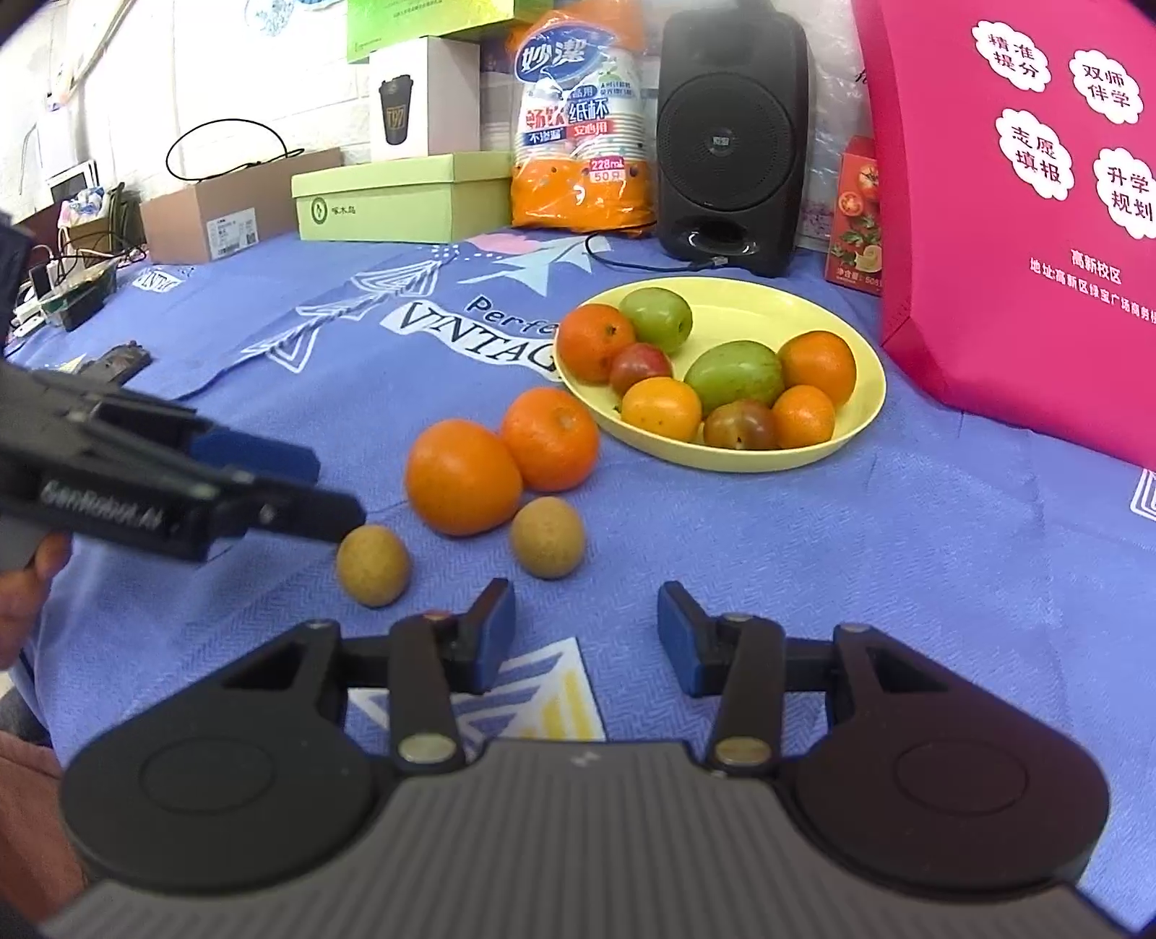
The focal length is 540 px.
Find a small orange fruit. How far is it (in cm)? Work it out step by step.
Pixel: (548, 432)
Endpoints: (527, 391), (577, 485)
Span in the image = sqrt((577 - 527)^2 + (485 - 391)^2) = 106 px
Physical span: about 4.2 cm
Depth = focal length * physical span / span in the image = 540 * 4.2 / 106 = 21.4 cm
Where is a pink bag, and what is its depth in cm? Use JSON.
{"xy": [1001, 206], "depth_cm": 22.8}
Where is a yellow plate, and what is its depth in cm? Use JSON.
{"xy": [728, 308], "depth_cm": 34.8}
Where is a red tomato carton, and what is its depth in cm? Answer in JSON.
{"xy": [857, 245], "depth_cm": 36.7}
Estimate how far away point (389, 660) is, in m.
0.085
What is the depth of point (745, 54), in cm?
31.9
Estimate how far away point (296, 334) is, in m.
0.343
